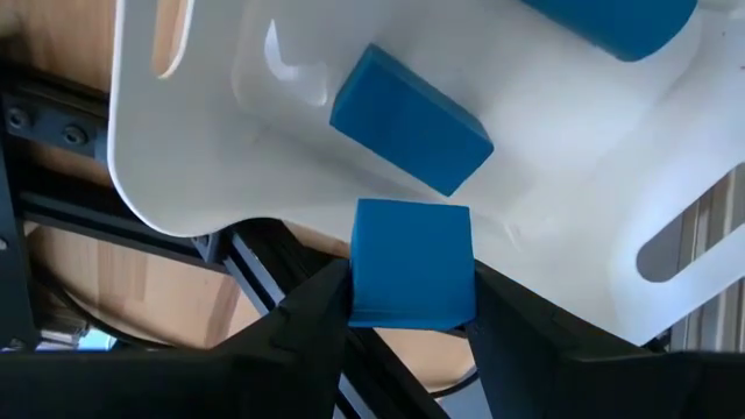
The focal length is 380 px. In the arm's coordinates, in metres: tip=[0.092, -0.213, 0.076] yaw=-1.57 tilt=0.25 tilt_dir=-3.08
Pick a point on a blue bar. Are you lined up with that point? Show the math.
Blue bar: pixel (410, 119)
Where the gripper would land: (409, 278)
Offset right in the picture ≈ 0.004 m
Offset up in the picture ≈ 0.024 m
Picture right, in the arm's axes = (cos(yaw), sin(yaw)) = (cos(-1.57), sin(-1.57)) = (0.001, -1.000)
Picture up, in the arm's axes = (-sin(yaw), cos(yaw)) = (1.000, 0.001)
Move = offset right × picture right + offset up × picture up = 0.004 × (0.001, -1.000) + 0.024 × (1.000, 0.001) = (0.024, -0.004) m
Goal = tip + move = (0.092, -0.213) + (0.024, -0.004) = (0.116, -0.217) m
Length of the move = √(0.024² + (-0.004)²) = 0.024 m
Lined up (within 0.02 m)? 0.024 ≥ 0.02, so no
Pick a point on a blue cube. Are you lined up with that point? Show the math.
Blue cube: pixel (411, 262)
Where the gripper would land: (409, 278)
Offset right in the picture ≈ -0.001 m
Offset up in the picture ≈ 0.013 m
Picture right, in the arm's axes = (cos(yaw), sin(yaw)) = (cos(-1.57), sin(-1.57)) = (0.001, -1.000)
Picture up, in the arm's axes = (-sin(yaw), cos(yaw)) = (1.000, 0.001)
Move = offset right × picture right + offset up × picture up = -0.001 × (0.001, -1.000) + 0.013 × (1.000, 0.001) = (0.013, 0.001) m
Goal = tip + move = (0.092, -0.213) + (0.013, 0.001) = (0.105, -0.212) m
Length of the move = √(0.013² + 0.001²) = 0.013 m
Lined up (within 0.02 m)? 0.013 < 0.02, so yes
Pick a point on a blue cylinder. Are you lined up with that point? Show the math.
Blue cylinder: pixel (611, 21)
Where the gripper would land: (409, 278)
Offset right in the picture ≈ 0.070 m
Offset up in the picture ≈ 0.059 m
Picture right, in the arm's axes = (cos(yaw), sin(yaw)) = (cos(-1.57), sin(-1.57)) = (0.001, -1.000)
Picture up, in the arm's axes = (-sin(yaw), cos(yaw)) = (1.000, 0.001)
Move = offset right × picture right + offset up × picture up = 0.070 × (0.001, -1.000) + 0.059 × (1.000, 0.001) = (0.059, -0.070) m
Goal = tip + move = (0.092, -0.213) + (0.059, -0.070) = (0.151, -0.283) m
Length of the move = √(0.059² + (-0.070)²) = 0.092 m
Lined up (within 0.02 m)? 0.092 ≥ 0.02, so no
